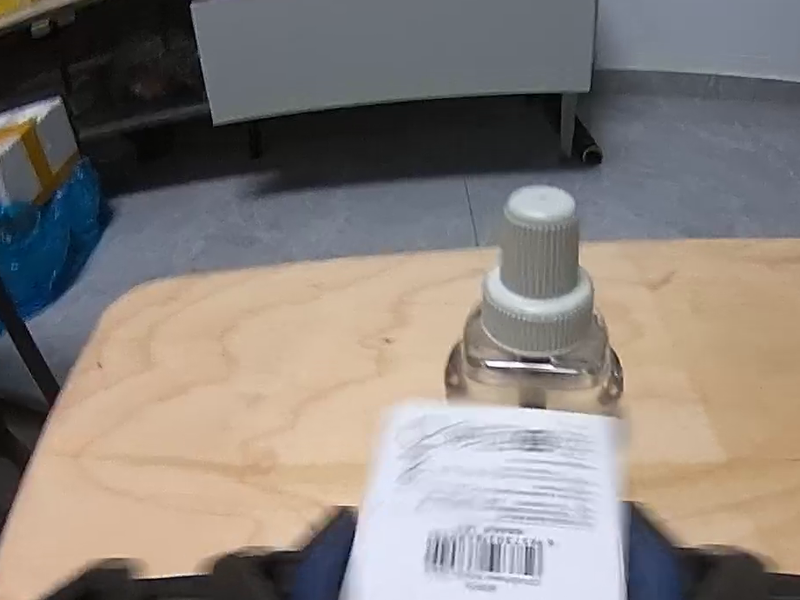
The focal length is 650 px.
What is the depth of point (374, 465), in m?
0.15
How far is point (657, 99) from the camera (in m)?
1.42
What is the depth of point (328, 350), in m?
0.22
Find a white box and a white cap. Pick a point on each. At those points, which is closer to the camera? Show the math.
White box: pixel (20, 154), depth ≈ 77.7 cm
White cap: pixel (536, 300), depth ≈ 15.2 cm
Compare the depths: 15.2 < 77.7
Answer: white cap
